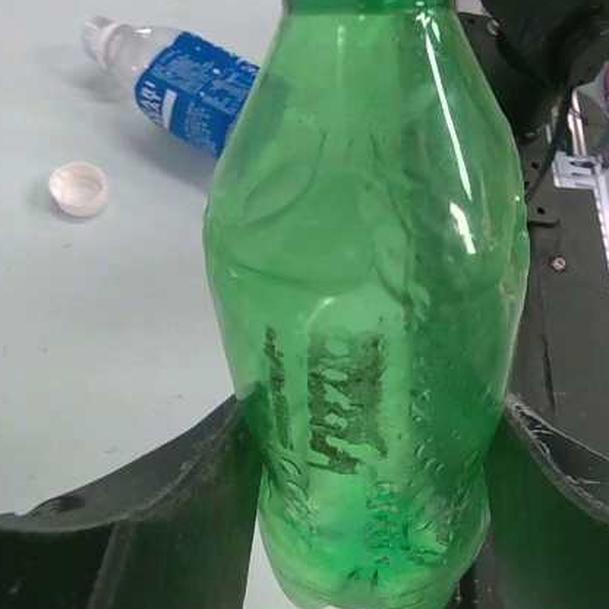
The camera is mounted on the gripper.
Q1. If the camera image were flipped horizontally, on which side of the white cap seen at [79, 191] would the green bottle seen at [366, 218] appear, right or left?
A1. Left.

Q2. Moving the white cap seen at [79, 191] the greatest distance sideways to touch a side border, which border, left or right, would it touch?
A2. Right.

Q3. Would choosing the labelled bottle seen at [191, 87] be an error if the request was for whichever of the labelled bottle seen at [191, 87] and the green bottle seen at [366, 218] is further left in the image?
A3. No.

